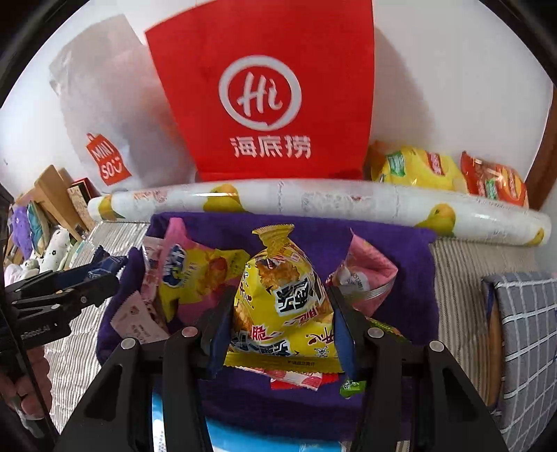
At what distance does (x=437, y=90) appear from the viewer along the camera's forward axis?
8.04 inches

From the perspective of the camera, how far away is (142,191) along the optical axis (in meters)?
0.26

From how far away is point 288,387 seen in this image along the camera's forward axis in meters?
0.14

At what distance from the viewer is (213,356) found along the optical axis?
6.8cm

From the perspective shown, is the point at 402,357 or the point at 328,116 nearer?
the point at 402,357

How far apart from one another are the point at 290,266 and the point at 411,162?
0.841ft

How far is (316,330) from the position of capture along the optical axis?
0.306ft

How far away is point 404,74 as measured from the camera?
206 mm

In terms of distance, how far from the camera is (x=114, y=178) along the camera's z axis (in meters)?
0.26

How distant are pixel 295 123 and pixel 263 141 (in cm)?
4.3

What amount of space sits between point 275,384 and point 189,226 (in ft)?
0.67

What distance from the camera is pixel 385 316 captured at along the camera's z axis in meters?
0.18

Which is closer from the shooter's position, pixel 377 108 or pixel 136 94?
pixel 136 94

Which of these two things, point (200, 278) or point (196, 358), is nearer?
point (196, 358)

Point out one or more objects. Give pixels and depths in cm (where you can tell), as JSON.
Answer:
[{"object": "yellow snack packet", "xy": [278, 299], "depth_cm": 8.9}, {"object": "pink packet", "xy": [369, 271], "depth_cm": 15.8}, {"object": "checked cushion", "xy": [525, 333]}]

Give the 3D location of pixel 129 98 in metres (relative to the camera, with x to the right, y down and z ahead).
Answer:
(-0.193, -0.173, 0.175)

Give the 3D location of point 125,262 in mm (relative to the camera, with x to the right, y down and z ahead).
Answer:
(-136, 23, 148)

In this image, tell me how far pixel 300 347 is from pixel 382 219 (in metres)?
0.17
